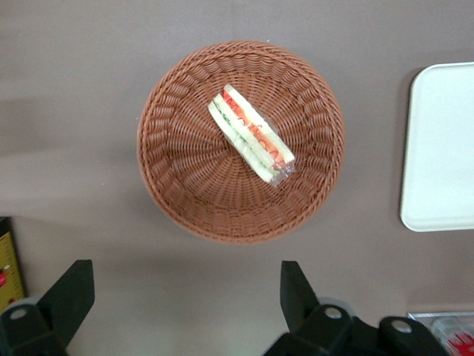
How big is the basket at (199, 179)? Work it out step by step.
Physical size ≈ 28.8 cm
Edges: (138, 142), (343, 142)
Apparent size = 343 - 138 = 205 px
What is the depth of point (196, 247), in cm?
55.2
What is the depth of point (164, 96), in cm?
44.2
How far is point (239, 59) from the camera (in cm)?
43.3
